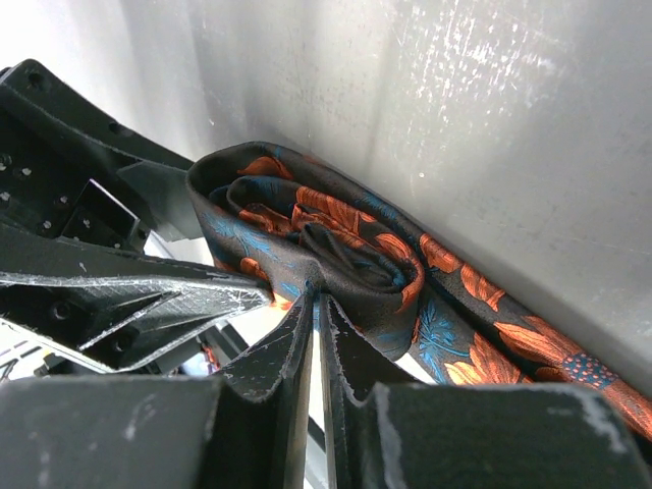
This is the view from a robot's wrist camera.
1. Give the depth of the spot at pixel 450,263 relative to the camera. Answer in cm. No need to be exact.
Around 12 cm
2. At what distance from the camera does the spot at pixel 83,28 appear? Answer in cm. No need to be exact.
Around 29 cm
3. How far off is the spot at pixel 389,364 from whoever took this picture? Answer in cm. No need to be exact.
Around 8 cm
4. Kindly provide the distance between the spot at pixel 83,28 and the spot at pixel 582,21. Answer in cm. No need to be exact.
Around 33 cm
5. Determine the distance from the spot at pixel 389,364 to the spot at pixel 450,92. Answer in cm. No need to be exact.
Around 7 cm
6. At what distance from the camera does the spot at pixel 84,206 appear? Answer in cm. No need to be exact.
Around 18 cm
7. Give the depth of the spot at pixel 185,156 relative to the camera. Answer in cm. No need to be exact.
Around 26 cm
